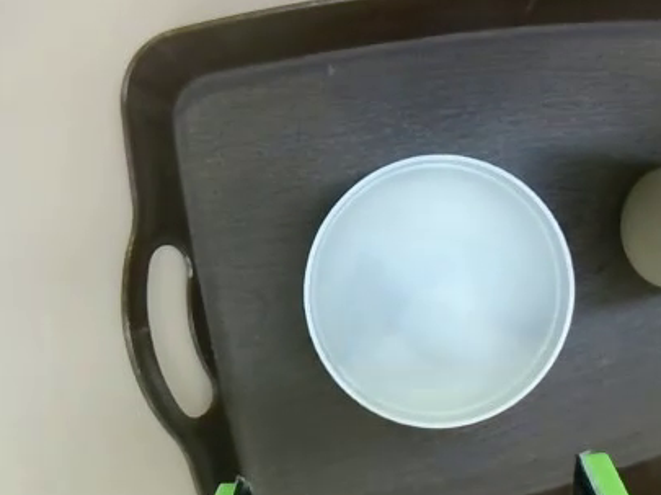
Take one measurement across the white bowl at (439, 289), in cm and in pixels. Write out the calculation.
Real span ≈ 12.3 cm
Opposite edges: (304, 292), (573, 292)
Span in the image = 573 − 304 = 269 px
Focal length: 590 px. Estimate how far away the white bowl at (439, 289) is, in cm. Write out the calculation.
Distance from the camera = focal length × real span ÷ span in the image = 590 × 12.3 ÷ 269 = 27.0 cm
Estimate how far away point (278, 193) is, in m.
0.278
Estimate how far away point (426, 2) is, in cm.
27.1
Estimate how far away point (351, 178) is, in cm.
28.2
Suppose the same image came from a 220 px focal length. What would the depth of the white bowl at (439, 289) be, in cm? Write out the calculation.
Distance from the camera = focal length × real span ÷ span in the image = 220 × 12.3 ÷ 269 = 10.1 cm
